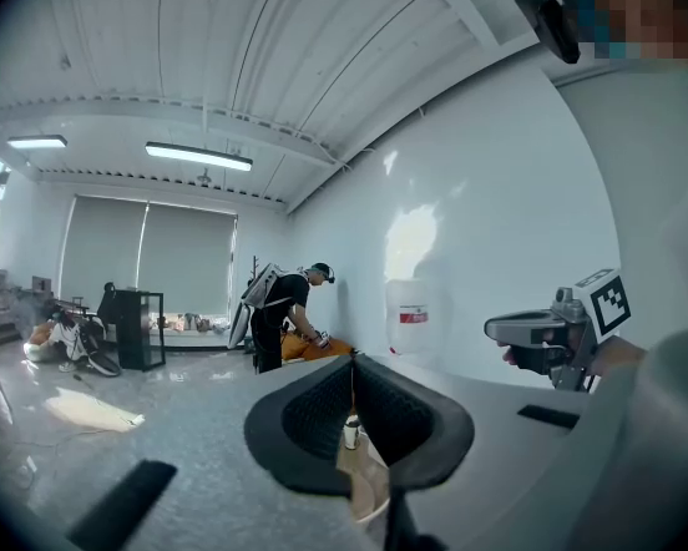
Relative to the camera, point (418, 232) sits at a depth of 131 centimeters.
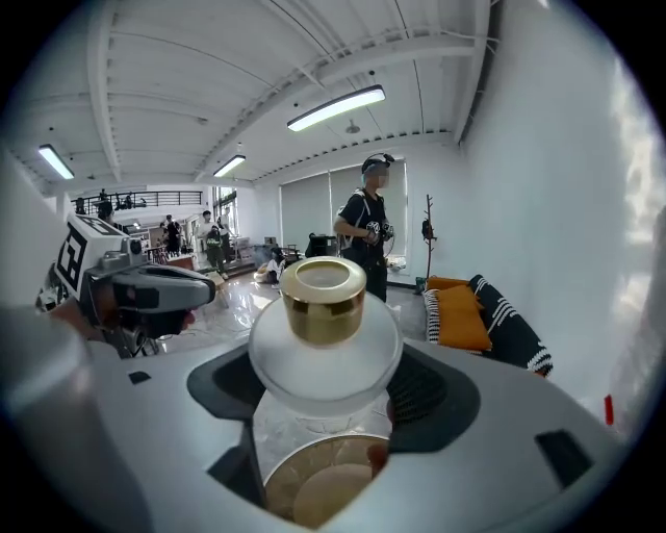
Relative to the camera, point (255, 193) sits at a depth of 481 centimeters.
